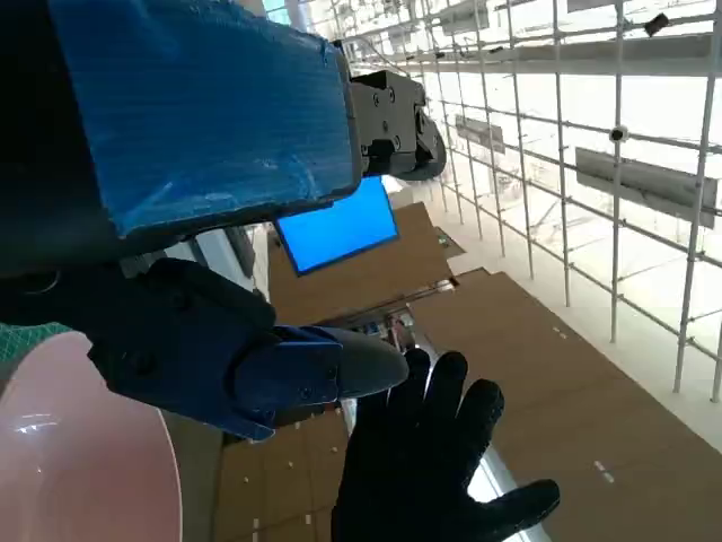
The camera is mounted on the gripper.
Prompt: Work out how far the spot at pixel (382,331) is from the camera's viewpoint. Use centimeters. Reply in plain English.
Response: I'd estimate 367 centimeters.

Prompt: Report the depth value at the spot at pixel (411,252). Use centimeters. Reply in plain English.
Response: About 393 centimeters.

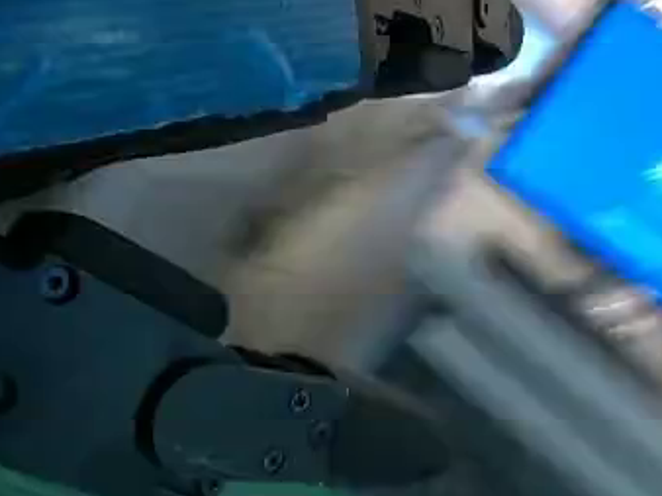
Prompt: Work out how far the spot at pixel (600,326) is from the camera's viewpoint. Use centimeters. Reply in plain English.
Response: I'd estimate 127 centimeters.

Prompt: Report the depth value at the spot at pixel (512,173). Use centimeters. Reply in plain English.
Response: About 118 centimeters.

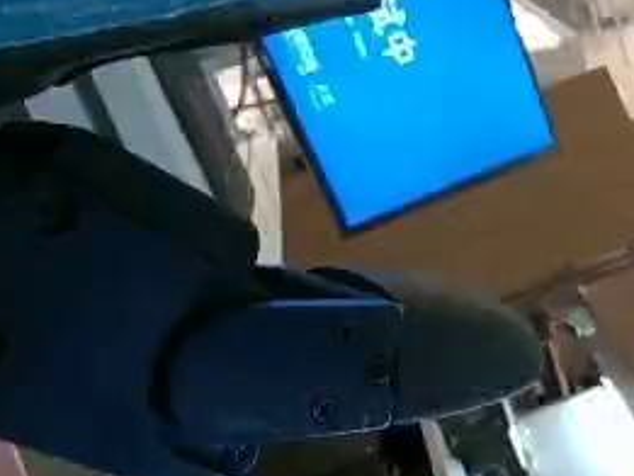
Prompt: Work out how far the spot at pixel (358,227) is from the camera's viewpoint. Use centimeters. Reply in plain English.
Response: I'd estimate 137 centimeters.

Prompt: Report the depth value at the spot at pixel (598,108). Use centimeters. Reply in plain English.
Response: About 394 centimeters.

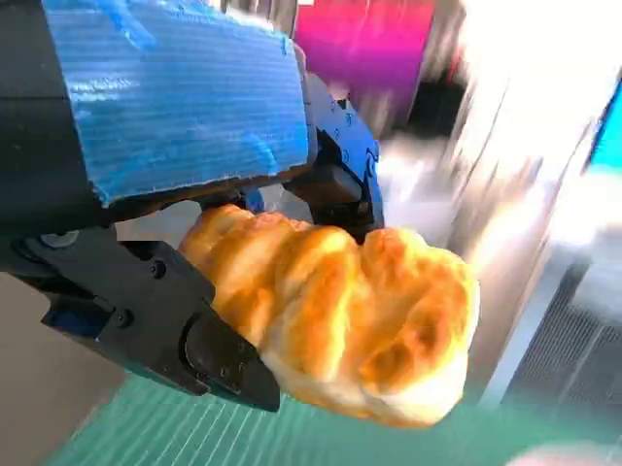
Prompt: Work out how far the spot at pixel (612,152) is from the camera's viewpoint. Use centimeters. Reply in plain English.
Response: I'd estimate 87 centimeters.

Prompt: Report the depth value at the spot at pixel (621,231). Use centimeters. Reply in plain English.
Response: About 87 centimeters.

